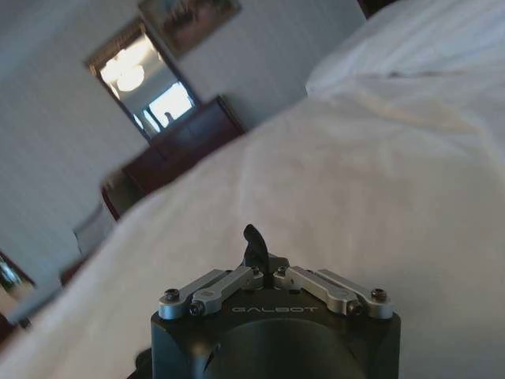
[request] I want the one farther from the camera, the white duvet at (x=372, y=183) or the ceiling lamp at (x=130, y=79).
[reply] ceiling lamp
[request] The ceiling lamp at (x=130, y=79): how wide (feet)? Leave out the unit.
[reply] 0.6
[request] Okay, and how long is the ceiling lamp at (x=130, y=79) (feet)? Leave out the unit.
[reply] 1.0
